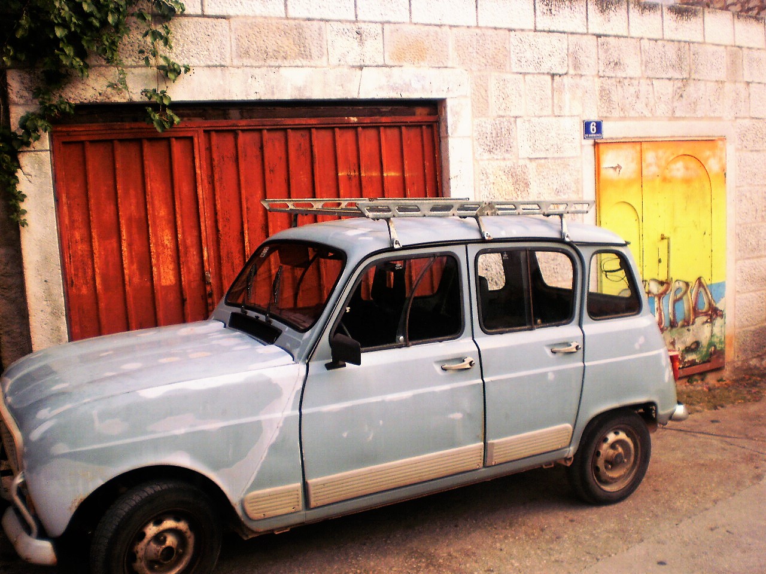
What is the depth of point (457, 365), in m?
3.821
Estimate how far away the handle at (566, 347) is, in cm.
413.5
